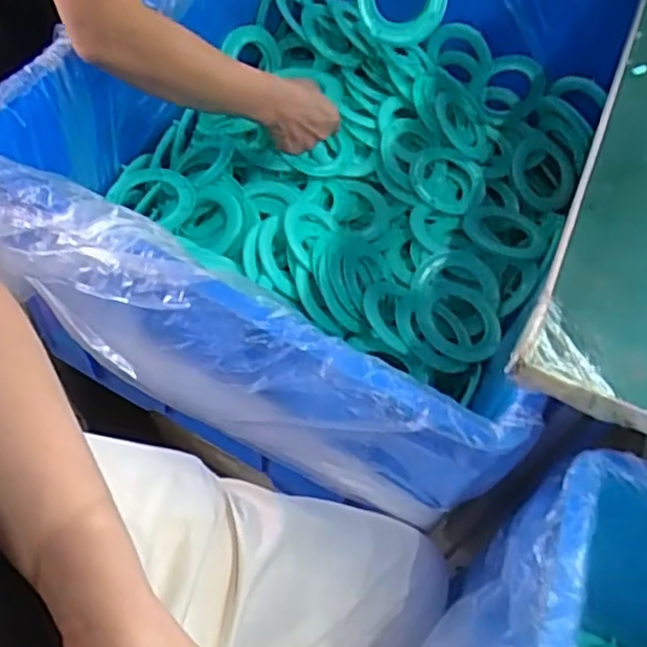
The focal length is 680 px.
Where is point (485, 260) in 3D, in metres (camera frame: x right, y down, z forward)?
(0.205, -0.081, 0.891)

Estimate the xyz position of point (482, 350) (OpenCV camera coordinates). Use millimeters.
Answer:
(184, 31, 814)

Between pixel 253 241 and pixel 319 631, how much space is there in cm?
42.1

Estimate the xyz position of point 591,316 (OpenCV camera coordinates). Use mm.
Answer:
(179, -5, 477)

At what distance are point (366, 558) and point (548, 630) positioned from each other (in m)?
0.181

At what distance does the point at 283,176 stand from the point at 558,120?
428mm

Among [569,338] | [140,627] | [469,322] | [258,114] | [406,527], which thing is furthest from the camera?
[469,322]

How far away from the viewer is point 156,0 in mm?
703

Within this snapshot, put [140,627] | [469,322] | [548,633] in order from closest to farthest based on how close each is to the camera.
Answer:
[140,627], [548,633], [469,322]

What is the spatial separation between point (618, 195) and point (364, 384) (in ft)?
0.773

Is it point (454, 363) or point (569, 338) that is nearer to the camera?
point (569, 338)

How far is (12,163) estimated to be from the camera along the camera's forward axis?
562 mm

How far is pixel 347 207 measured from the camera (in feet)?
2.995

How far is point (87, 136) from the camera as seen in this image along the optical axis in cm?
70.2

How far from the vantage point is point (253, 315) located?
496 millimetres

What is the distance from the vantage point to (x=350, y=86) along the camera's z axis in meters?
0.967

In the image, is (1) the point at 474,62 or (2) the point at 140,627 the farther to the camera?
(1) the point at 474,62

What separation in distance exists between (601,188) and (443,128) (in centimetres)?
47.7

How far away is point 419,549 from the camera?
2.080ft

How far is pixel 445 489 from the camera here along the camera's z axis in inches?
23.08

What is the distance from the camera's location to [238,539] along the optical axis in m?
0.498

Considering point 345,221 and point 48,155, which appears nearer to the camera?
point 48,155

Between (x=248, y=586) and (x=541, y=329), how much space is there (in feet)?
0.884
